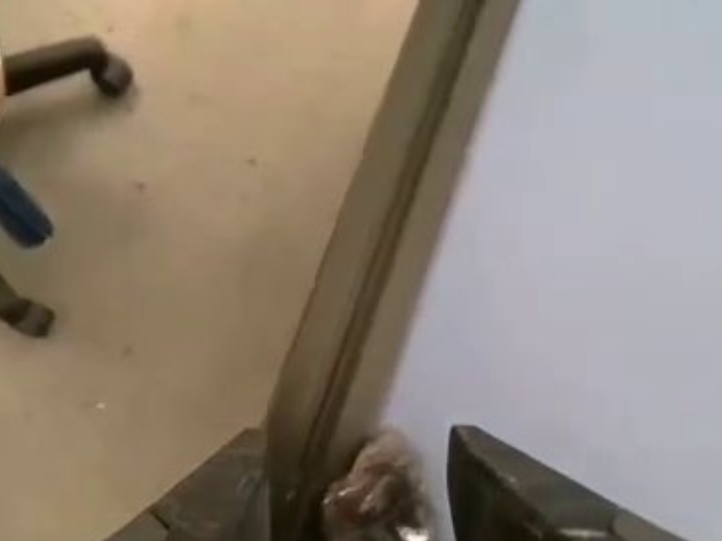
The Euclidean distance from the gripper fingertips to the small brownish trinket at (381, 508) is 1.7 cm.
